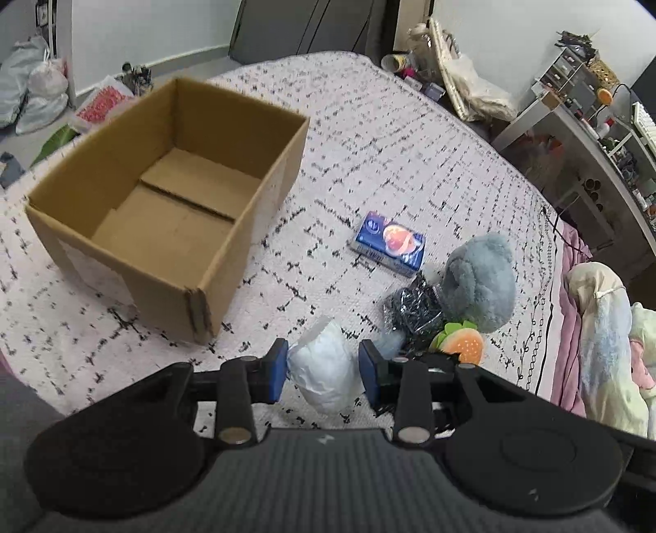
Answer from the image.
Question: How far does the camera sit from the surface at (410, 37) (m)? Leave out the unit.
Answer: 0.732

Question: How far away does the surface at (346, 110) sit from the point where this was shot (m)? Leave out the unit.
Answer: 0.455

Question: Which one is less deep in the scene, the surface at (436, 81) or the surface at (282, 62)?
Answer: surface at (282, 62)

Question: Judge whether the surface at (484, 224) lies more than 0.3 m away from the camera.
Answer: yes

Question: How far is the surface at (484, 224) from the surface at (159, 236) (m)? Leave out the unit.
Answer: 0.430

